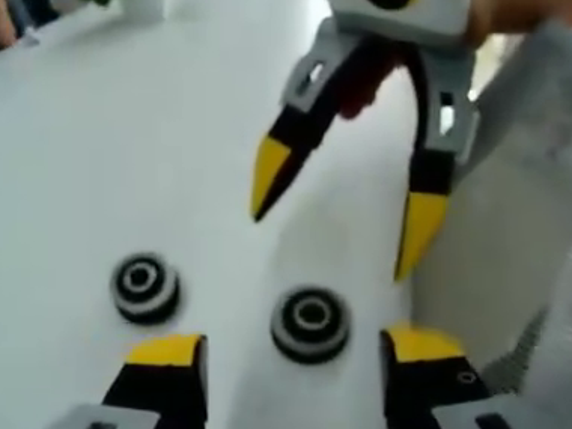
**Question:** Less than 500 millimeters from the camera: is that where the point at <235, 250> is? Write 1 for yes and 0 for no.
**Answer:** 1

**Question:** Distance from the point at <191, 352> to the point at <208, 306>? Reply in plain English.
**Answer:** The 3D distance between the point at <208, 306> and the point at <191, 352> comes to 90 millimeters.

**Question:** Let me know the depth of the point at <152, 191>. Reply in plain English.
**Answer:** Relative to the camera, the point at <152, 191> sits at a depth of 243 millimeters.

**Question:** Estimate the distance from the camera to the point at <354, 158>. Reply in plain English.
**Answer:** The camera is separated from the point at <354, 158> by 282 millimeters.

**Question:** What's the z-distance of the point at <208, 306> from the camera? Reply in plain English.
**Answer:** The scene depth at the point at <208, 306> is 183 millimeters.

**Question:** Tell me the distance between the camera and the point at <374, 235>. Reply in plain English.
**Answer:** The picture puts the point at <374, 235> at a depth of 224 millimeters.

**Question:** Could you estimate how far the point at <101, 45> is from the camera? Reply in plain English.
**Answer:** In this image, the depth of the point at <101, 45> is roughly 511 millimeters.

